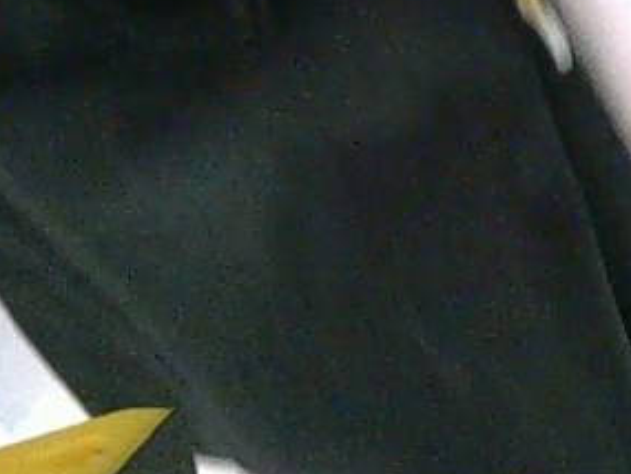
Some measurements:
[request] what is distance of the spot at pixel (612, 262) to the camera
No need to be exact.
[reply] about 17 centimeters
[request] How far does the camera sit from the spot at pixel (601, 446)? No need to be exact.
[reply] about 19 centimeters
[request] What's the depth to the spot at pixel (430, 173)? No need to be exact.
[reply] about 17 centimeters
